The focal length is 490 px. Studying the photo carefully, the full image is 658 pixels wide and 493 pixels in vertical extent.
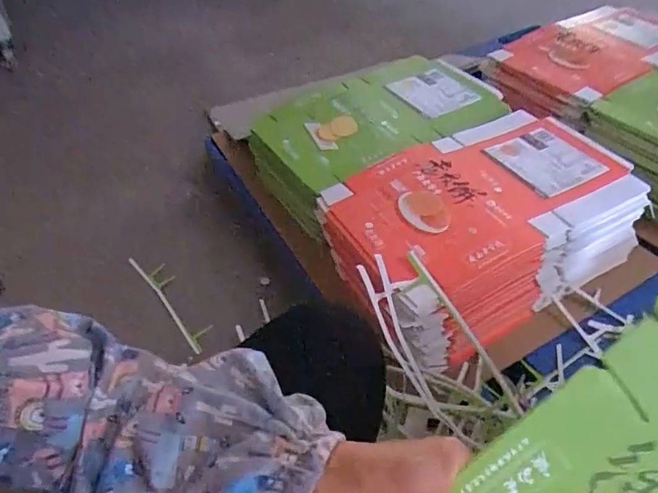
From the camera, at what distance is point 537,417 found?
27.9 cm

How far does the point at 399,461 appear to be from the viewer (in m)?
0.290

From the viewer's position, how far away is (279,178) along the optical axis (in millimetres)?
1038

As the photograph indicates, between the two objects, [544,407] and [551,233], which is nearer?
[544,407]

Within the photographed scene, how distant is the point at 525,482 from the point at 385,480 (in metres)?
0.083

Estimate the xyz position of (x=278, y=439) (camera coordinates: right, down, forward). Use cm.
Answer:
(-3.0, 11.8, 30.6)

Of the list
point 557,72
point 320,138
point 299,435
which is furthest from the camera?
point 557,72

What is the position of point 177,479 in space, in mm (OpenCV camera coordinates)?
(-94, 147, 320)

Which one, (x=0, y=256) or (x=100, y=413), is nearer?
(x=100, y=413)

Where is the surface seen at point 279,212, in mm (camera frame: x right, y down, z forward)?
(-114, -81, 1180)

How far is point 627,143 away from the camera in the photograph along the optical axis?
97.2 centimetres

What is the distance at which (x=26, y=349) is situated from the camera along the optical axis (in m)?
0.319

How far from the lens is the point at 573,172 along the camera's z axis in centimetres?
78.1

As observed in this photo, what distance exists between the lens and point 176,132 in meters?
1.487

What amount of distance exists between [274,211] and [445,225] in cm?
55.3

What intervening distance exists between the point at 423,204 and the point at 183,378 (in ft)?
1.653

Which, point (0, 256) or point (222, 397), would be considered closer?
point (222, 397)

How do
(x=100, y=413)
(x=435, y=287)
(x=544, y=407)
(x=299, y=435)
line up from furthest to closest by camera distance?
(x=435, y=287), (x=100, y=413), (x=299, y=435), (x=544, y=407)

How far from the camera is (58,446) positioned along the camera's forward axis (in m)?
0.343

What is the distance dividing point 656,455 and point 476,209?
1.643 feet

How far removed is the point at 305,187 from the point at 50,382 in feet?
2.181

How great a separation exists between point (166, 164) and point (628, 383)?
4.657 feet

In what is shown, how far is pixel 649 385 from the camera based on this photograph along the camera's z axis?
276 millimetres
